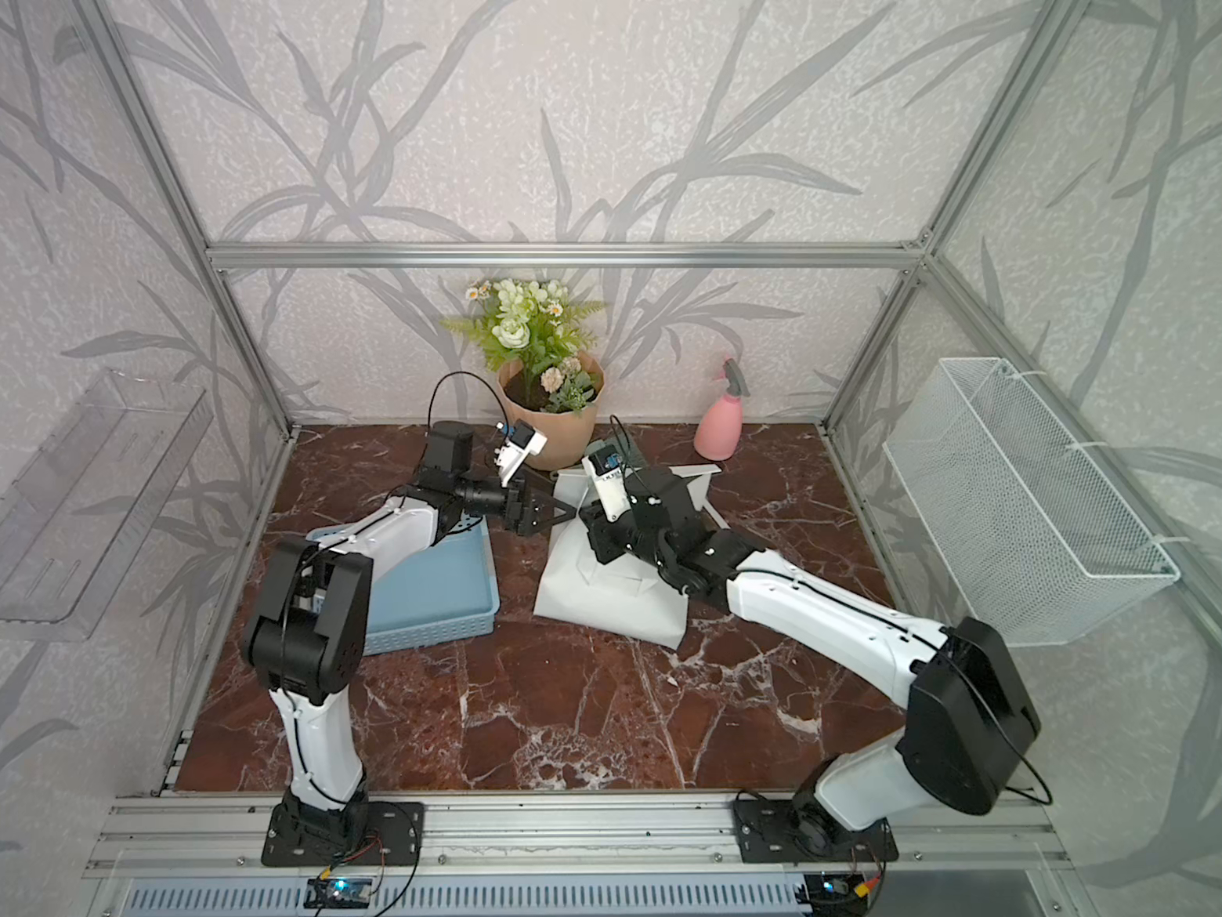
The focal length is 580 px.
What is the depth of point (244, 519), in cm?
113.3
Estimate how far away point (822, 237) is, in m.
0.969
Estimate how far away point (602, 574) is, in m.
0.863
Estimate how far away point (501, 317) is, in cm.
94.4
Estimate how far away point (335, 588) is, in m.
0.517
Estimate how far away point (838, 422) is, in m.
1.243
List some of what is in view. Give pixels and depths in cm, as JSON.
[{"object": "potted white flower plant", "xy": [536, 334], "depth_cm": 94.3}, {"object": "pink spray bottle", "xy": [718, 437], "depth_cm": 114.6}]
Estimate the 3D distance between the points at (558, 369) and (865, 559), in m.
0.645
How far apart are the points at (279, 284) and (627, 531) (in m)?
0.762
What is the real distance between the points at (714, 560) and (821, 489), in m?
0.663
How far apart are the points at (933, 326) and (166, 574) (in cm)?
131.8
